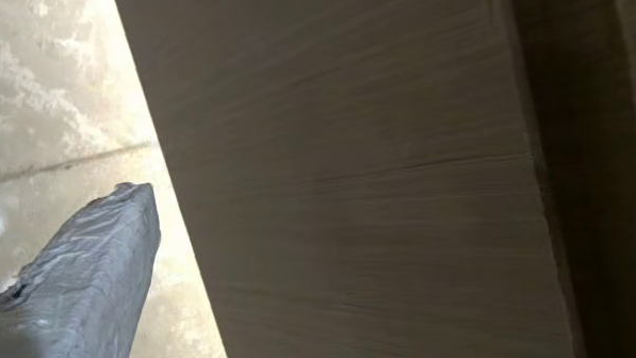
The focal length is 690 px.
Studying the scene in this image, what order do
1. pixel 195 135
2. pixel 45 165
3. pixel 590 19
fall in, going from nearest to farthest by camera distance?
1. pixel 590 19
2. pixel 195 135
3. pixel 45 165

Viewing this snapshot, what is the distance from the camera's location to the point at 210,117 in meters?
0.314

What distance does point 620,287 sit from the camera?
0.170 metres

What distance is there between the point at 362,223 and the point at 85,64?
357mm

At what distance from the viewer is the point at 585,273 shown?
179 millimetres

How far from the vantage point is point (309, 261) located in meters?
0.283

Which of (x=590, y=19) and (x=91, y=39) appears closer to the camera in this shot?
(x=590, y=19)

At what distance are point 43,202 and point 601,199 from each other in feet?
1.427

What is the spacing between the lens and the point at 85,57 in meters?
0.535

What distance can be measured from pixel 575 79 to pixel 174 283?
443 millimetres

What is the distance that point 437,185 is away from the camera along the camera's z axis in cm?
21.3

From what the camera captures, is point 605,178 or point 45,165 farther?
point 45,165

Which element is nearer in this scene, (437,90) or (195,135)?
(437,90)

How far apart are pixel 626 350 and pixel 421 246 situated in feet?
0.243

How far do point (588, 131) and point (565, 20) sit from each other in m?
0.027

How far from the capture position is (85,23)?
0.538 meters

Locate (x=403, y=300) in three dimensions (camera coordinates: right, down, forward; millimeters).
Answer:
(30, 43, 241)

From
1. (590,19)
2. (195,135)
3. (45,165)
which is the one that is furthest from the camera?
(45,165)

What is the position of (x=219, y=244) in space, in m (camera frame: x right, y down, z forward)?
(-0.048, 0.033, 0.344)

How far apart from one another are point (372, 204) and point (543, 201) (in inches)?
2.83

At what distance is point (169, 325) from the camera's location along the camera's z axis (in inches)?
21.67

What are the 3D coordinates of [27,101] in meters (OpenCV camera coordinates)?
(-0.207, -0.054, 0.510)

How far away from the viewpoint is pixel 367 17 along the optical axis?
21.7 cm
